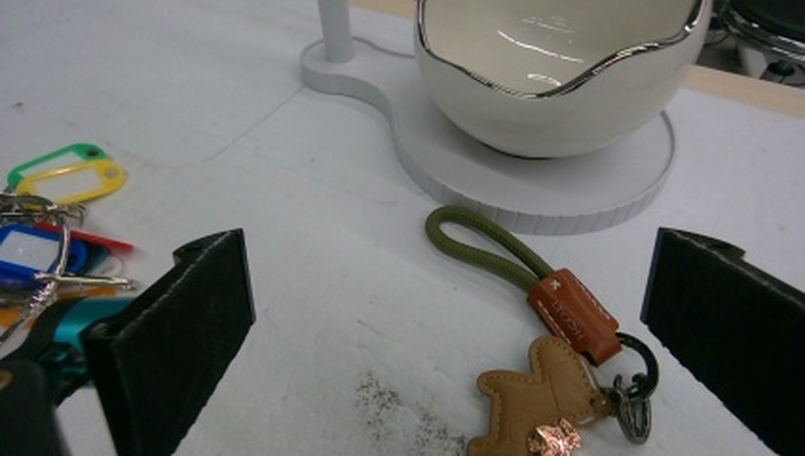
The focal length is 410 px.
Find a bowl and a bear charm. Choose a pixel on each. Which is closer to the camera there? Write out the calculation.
Bowl: pixel (559, 65), depth ~ 25.4 cm
Bear charm: pixel (536, 399), depth ~ 15.3 cm
Depths: 15.3 < 25.4
Answer: bear charm
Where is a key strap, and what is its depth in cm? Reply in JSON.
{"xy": [574, 316], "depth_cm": 17.0}
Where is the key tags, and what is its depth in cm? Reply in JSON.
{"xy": [57, 223], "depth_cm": 19.6}
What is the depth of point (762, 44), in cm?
76.0
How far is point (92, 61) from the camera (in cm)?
32.9
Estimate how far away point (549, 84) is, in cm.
25.6
